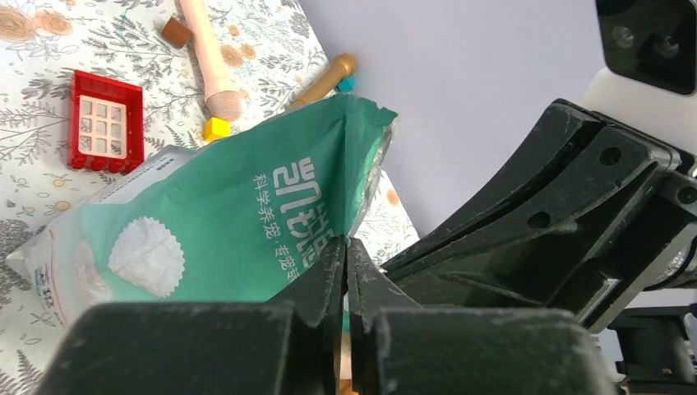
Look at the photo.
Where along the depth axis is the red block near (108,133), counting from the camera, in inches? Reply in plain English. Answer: In camera coordinates, the red block near (108,133) has a depth of 15.6 inches.
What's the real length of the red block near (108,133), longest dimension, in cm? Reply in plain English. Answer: The real-world length of the red block near (108,133) comes to approximately 10.0 centimetres.
